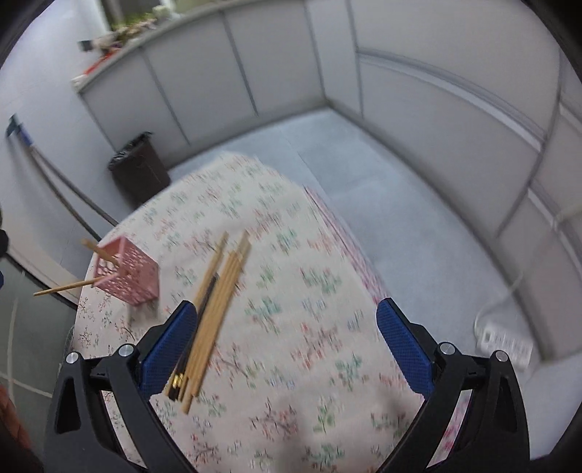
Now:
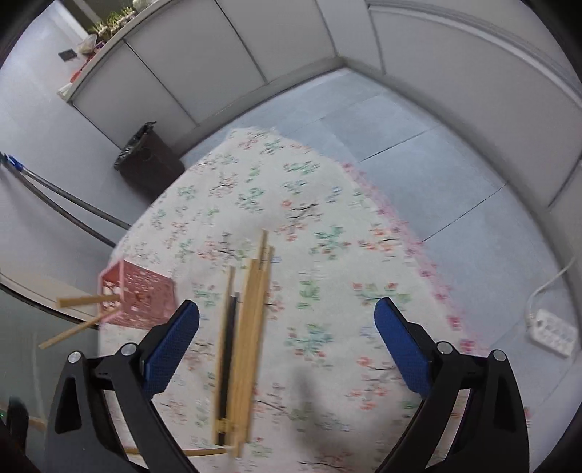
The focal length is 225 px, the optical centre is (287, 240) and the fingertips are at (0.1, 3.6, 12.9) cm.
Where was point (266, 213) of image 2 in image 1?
[242, 219]
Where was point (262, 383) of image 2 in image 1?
[222, 344]
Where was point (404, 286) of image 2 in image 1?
[338, 274]
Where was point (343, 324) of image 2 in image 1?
[290, 299]
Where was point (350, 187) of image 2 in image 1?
[307, 204]
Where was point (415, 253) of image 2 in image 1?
[349, 252]
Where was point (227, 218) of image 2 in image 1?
[210, 220]
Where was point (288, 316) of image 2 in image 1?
[249, 293]
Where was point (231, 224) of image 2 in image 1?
[213, 224]
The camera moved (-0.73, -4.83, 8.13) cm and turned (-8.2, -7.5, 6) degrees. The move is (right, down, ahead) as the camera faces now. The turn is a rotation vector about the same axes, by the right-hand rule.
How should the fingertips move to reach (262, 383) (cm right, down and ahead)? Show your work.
Same point in image 1: (222, 344)
Lens distortion: too large to triangulate
Estimated depth ≈ 20.0 cm
Right of the camera ≈ -2.6 cm
Down from the camera ≈ 15.0 cm
From the fingertips = (right, down, depth) - fingertips = (-2.6, 15.0, 20.0) - (0.1, 3.6, 12.9) = (-2.7, 11.4, 7.1) cm
If I closed now, would that point be between the fingertips? no
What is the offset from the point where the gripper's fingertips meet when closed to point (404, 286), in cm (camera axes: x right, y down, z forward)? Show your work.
Same point in image 1: (338, 274)
Lens distortion: too large to triangulate
Estimated depth ≈ 18.3 cm
Right of the camera ≈ 10.8 cm
Down from the camera ≈ 4.2 cm
From the fingertips = (right, down, depth) - fingertips = (10.8, 4.2, 18.3) - (0.1, 3.6, 12.9) = (10.7, 0.6, 5.4) cm
If I closed now, would that point be between the fingertips? no
